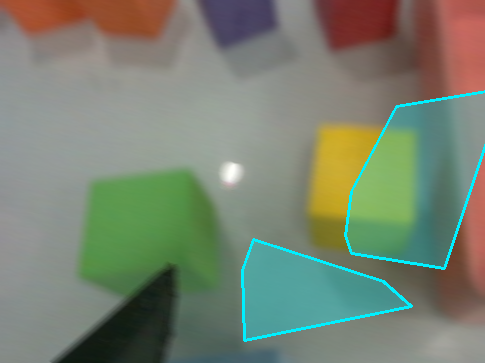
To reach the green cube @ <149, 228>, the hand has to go left.
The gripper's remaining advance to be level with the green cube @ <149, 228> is 117 mm.
